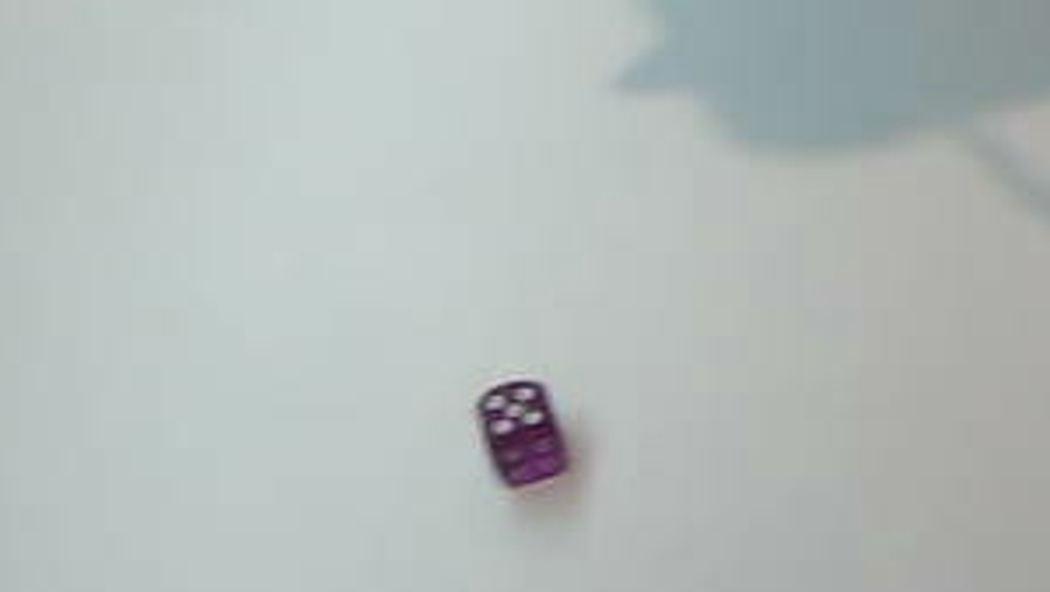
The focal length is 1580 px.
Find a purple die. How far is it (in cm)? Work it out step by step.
Location: (523, 436)
Opposite edges: (504, 382), (538, 482)
Span in the image = sqrt((538 - 504)**2 + (482 - 382)**2) = 106 px
Physical span ~ 1.7 cm
Distance = focal length * physical span / span in the image = 1580 * 1.7 / 106 = 25.3 cm
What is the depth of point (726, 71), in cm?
30.9
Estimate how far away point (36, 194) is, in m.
0.340
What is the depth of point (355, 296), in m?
0.295
